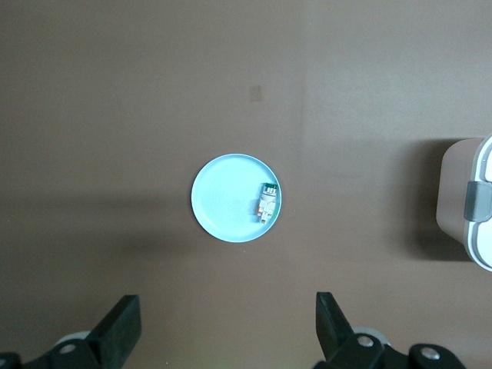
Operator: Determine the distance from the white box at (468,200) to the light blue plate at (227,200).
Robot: about 42.5 centimeters
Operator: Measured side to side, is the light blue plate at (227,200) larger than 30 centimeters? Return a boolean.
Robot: false
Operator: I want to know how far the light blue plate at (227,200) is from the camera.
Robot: about 62.7 centimeters
